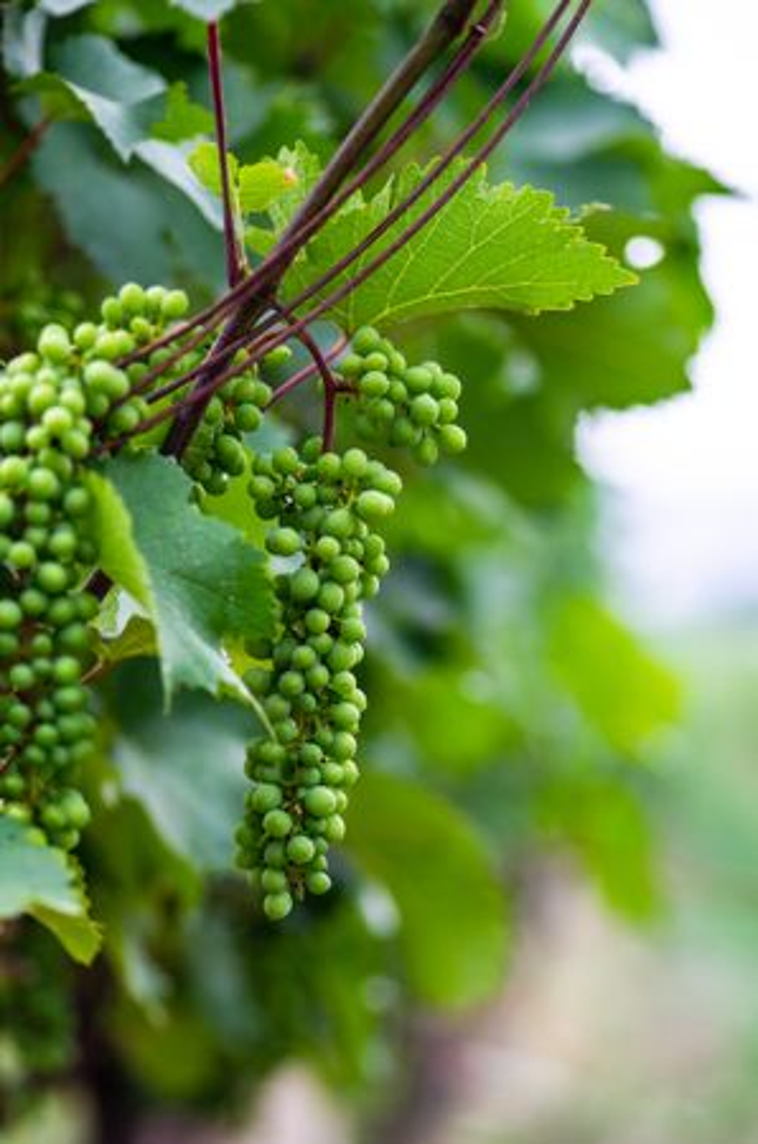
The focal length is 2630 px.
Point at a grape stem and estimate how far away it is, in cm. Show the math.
Pixel: (225, 163)
Edges: (212, 24), (235, 286)
Apparent span = √((235 - 212)² + (286 - 24)²) = 263 px
True span ≈ 7.5 cm
Distance from the camera = focal length × true span / apparent span = 2630 × 7.5 / 263 = 75.0 cm
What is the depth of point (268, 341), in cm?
75.4
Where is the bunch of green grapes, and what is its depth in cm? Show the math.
Pixel: (309, 662)
Edges: (283, 916), (334, 453)
Apparent span = √((334 - 283)² + (916 - 453)²) = 466 px
True span ≈ 12.9 cm
Distance from the camera = focal length × true span / apparent span = 2630 × 12.9 / 466 = 72.8 cm
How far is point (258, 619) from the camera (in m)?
0.732
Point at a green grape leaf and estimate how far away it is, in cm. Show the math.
Pixel: (464, 255)
Edges: (293, 268), (627, 270)
Apparent span = √((627 - 293)² + (270 - 268)²) = 334 px
True span ≈ 9.9 cm
Distance from the camera = focal length × true span / apparent span = 2630 × 9.9 / 334 = 78.0 cm
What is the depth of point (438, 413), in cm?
75.2
